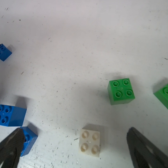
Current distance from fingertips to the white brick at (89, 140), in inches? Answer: 3.3
